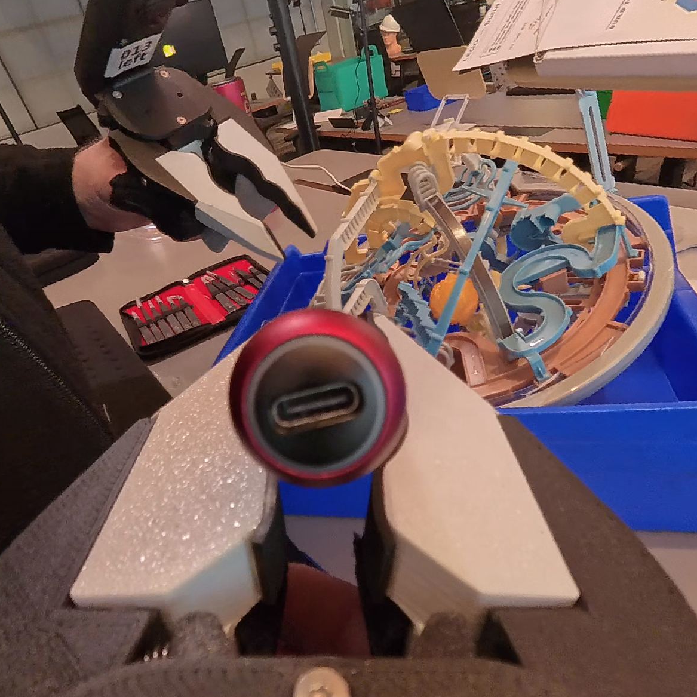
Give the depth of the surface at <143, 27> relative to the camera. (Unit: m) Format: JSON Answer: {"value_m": 0.286}
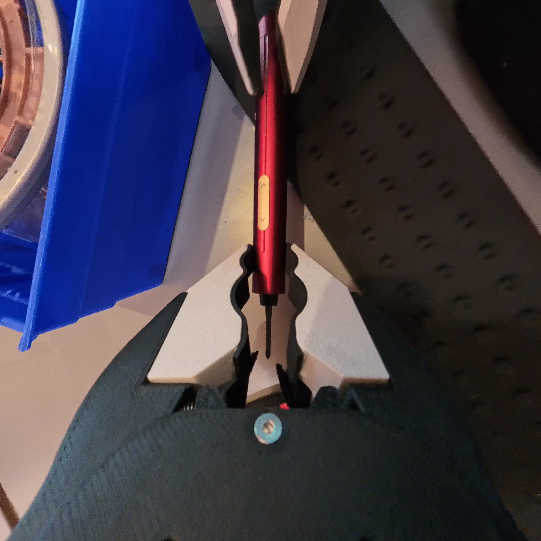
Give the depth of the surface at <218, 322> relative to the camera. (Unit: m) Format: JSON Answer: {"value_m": 0.080}
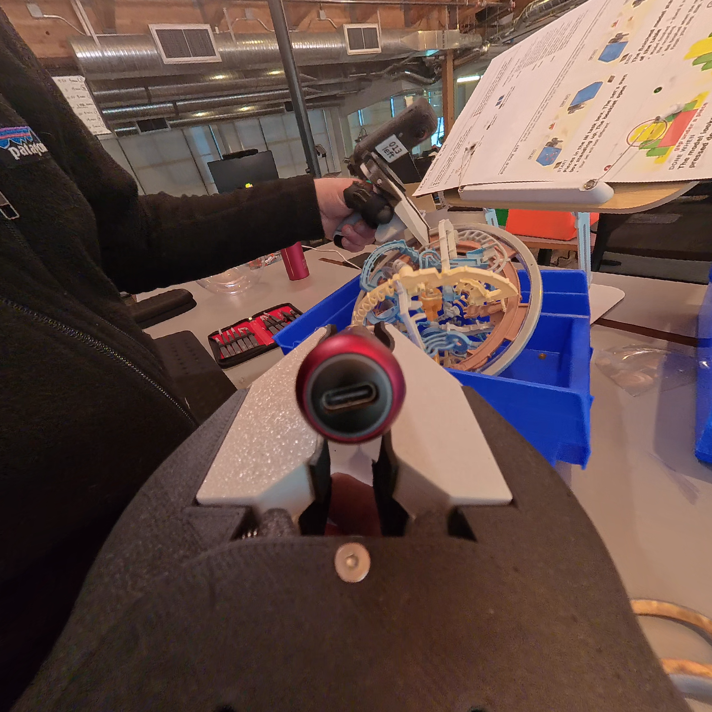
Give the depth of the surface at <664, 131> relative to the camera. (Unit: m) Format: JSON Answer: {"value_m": 0.295}
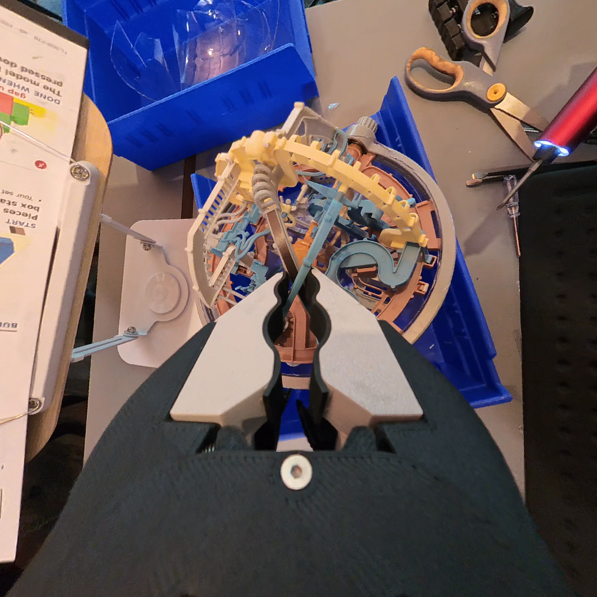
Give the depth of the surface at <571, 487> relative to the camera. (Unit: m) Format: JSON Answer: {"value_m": 0.239}
